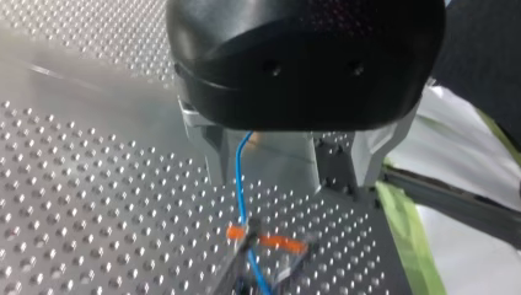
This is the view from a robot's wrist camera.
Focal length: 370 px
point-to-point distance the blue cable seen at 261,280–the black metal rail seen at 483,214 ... 0.424 m
